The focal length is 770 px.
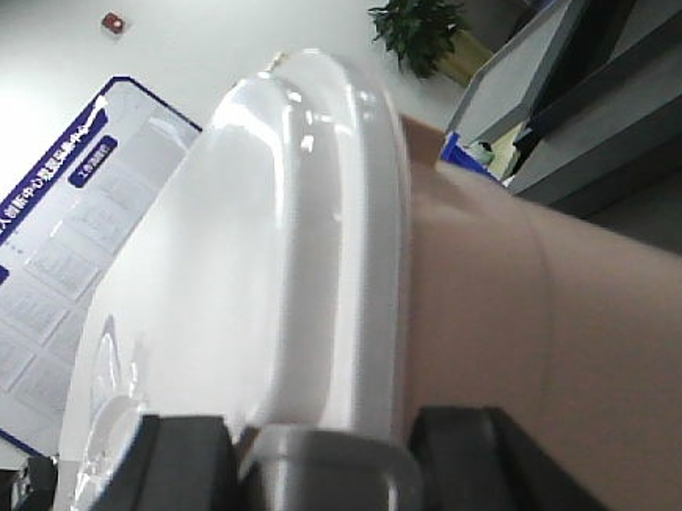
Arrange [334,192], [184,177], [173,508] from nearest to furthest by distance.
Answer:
[173,508] → [334,192] → [184,177]

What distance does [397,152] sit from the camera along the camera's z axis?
14.1 cm

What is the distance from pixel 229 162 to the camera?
17.4 cm

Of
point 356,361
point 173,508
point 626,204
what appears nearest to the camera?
point 173,508

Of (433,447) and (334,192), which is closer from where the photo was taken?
(433,447)

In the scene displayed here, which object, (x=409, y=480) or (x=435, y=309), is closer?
(x=409, y=480)

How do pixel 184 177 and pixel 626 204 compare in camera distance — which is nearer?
pixel 184 177

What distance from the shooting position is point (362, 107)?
0.474 feet

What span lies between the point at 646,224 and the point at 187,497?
802mm

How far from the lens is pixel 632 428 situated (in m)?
0.149

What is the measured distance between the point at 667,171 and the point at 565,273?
2.477 ft

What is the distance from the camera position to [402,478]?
0.333 ft

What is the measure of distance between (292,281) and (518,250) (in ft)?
0.158

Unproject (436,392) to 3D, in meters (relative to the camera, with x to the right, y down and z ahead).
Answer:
(0.016, 0.022, 0.127)

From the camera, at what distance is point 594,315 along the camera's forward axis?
15.2 cm

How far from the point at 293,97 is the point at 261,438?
74 mm

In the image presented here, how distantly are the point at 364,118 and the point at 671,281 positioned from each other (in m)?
0.077

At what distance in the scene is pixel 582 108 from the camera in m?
1.133

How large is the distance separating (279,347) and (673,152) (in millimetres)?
801

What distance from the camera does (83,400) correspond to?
24.6 centimetres

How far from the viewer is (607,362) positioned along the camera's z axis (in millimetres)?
150

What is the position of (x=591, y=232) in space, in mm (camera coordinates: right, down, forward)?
(56, -5, 178)

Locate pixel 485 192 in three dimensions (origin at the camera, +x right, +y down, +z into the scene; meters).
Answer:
(0.030, -0.013, 0.163)
